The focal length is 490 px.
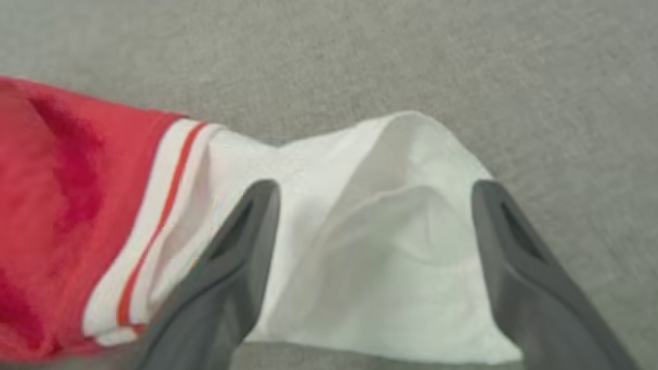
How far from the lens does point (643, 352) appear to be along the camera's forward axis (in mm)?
123

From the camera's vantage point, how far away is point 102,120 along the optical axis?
17.8 centimetres

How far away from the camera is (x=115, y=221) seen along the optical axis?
0.152 metres

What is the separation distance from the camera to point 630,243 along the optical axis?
13.5 centimetres

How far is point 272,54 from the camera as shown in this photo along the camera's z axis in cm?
21.5

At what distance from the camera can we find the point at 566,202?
14.6 centimetres

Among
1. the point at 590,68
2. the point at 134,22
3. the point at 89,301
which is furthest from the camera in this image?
the point at 134,22

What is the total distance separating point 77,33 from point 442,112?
0.214 meters

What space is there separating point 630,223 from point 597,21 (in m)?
0.083

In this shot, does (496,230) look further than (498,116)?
No

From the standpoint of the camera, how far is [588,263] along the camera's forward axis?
0.447 feet

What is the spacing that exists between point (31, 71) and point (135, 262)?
0.184 m

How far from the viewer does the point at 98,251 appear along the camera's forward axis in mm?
147

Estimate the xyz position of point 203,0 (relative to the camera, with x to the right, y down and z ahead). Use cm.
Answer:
(-6.5, -9.7, 25.4)

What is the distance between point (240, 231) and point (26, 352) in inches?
3.34

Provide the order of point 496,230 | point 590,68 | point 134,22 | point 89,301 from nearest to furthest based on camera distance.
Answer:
point 496,230 < point 89,301 < point 590,68 < point 134,22

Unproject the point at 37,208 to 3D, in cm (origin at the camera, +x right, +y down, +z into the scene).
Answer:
(-9.1, 0.7, 15.8)

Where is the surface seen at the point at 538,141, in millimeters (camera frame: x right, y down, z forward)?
(70, -15, 158)

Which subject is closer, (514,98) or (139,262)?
(139,262)

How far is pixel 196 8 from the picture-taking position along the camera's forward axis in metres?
0.252

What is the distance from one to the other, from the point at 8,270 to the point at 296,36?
0.139m

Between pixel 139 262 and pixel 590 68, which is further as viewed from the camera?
pixel 590 68
